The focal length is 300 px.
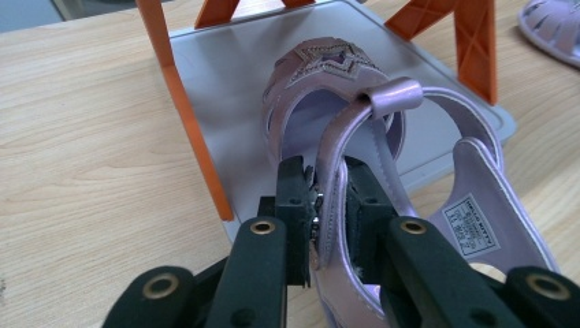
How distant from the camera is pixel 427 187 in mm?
210

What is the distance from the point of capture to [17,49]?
29.8 centimetres

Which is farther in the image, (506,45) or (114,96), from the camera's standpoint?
(506,45)

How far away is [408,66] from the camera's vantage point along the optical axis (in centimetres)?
28.2

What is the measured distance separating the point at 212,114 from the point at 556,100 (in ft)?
1.015

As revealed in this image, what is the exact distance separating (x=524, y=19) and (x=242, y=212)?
383 mm

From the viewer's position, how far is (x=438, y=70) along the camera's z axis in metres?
0.277

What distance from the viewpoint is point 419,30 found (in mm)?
285

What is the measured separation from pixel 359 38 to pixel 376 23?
3.9 centimetres

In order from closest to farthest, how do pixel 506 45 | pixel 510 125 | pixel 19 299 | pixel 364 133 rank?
pixel 364 133, pixel 19 299, pixel 510 125, pixel 506 45

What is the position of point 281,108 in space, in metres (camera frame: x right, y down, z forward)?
(-0.004, -0.024, 0.127)

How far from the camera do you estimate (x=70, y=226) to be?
0.186m

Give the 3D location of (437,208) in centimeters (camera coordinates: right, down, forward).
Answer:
(9.9, 3.0, 20.1)

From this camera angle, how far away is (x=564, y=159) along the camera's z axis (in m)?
0.229

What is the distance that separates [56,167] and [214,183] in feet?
0.438

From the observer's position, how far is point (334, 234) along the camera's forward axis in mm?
82

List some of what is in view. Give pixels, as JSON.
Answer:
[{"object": "lilac sandal", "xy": [472, 198]}]

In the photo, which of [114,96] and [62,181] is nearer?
[62,181]
